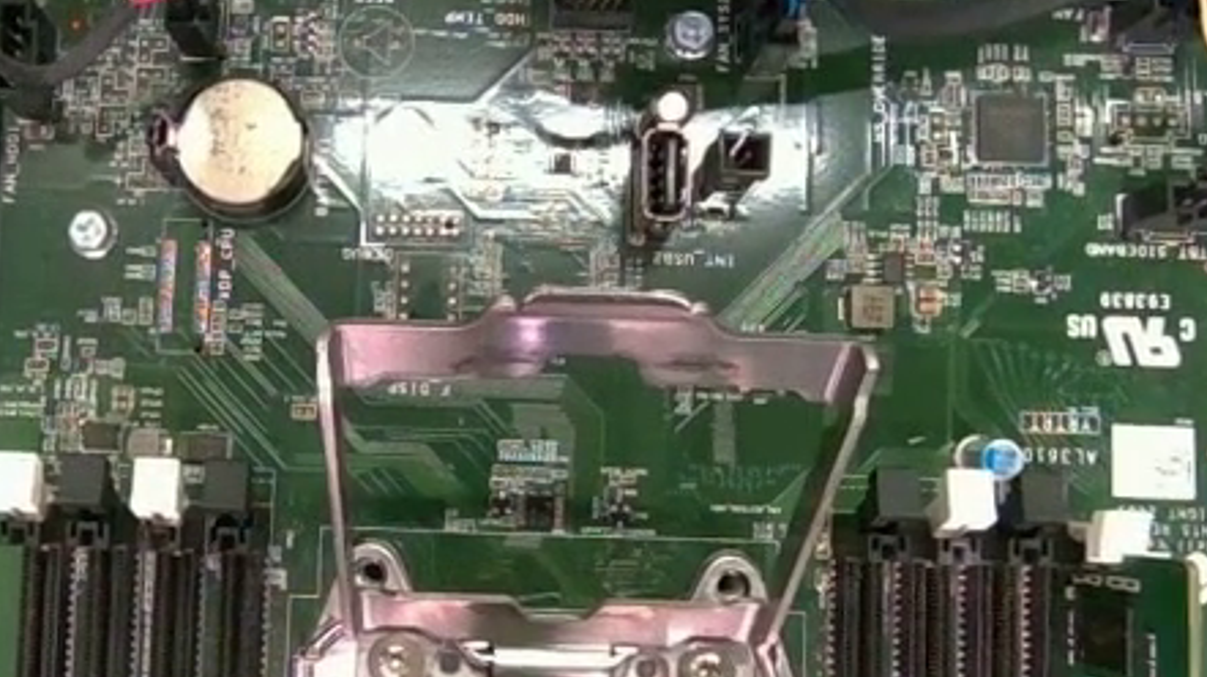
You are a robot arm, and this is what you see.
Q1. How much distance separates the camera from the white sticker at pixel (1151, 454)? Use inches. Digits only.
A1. 6.7

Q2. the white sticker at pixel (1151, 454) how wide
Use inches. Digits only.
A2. 0.5

